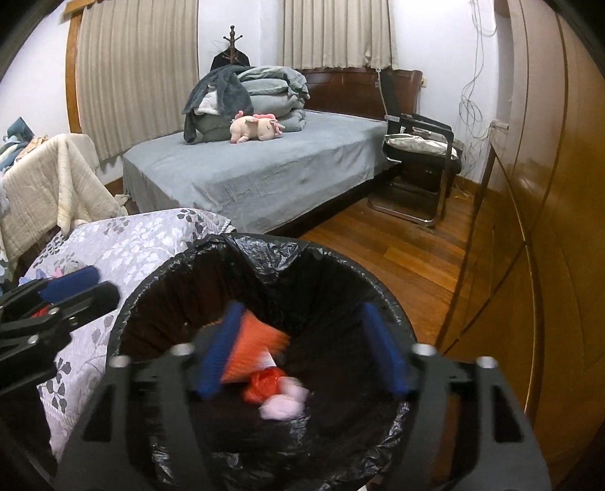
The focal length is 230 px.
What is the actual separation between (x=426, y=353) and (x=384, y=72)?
4.831ft

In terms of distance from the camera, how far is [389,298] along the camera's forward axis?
0.258 metres

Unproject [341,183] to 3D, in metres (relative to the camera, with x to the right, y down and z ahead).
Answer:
(0.213, -0.360, 1.259)

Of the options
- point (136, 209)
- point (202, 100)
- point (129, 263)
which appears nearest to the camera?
point (129, 263)

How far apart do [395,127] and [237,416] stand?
1.492 meters

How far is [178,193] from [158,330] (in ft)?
1.887

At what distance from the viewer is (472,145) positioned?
1.494 m

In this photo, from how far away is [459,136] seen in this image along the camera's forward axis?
154.2 centimetres

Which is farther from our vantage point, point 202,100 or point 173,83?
point 173,83

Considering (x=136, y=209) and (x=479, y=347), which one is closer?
(x=479, y=347)

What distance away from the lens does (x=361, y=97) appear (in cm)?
192.0

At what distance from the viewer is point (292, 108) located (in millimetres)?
1329

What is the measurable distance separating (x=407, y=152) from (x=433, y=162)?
0.159m

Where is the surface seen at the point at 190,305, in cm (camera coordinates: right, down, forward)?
(-16.3, 8.4, 29.9)

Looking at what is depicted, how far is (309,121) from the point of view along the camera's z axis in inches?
64.32

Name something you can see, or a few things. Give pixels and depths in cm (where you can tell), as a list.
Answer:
- wooden floor [397,257]: 109.8 cm
- red-orange bag [265,385]: 26.3 cm
- black chair [420,151]: 109.5 cm
- grey bed [265,174]: 87.2 cm
- pink tissue [284,404]: 25.3 cm
- orange wrapper [253,348]

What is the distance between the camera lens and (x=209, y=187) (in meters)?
0.718

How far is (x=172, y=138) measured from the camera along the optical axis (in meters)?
1.600
